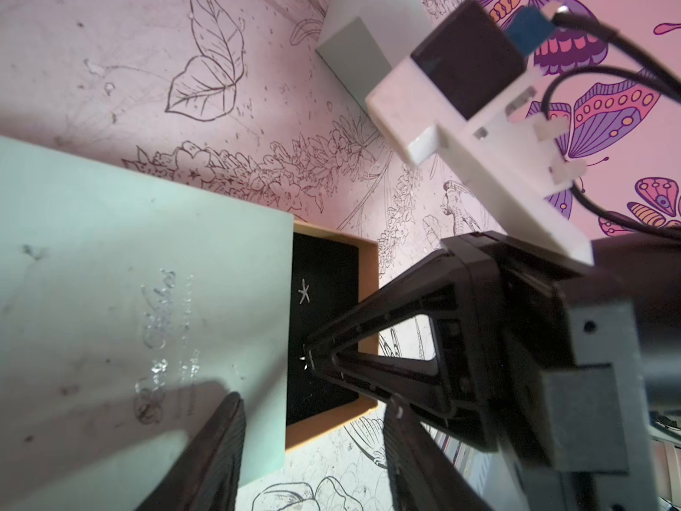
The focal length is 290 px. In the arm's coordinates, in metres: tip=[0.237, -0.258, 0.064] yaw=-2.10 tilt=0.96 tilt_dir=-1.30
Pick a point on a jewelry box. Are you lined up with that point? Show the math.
Jewelry box: at (101, 315)
Going straight down, the gripper lands at: (276, 396)
Gap right in the image: about -0.056 m
Gap up in the image: about 0.031 m
Image right, in the arm's axes = (cos(yaw), sin(yaw)) = (cos(-2.10), sin(-2.10)) = (-0.505, -0.863)
Image up, in the arm's axes = (-sin(yaw), cos(yaw)) = (0.863, -0.505)
Move = gap right * image right + gap up * image up = -0.056 * (-0.505, -0.863) + 0.031 * (0.863, -0.505) = (0.055, 0.033) m
Target = tip + move = (0.237, -0.258) + (0.055, 0.033) = (0.292, -0.225) m
Distance to move = sqrt(0.055^2 + 0.033^2) = 0.064 m
Lined up (within 0.02 m)? 0.064 >= 0.02, so no
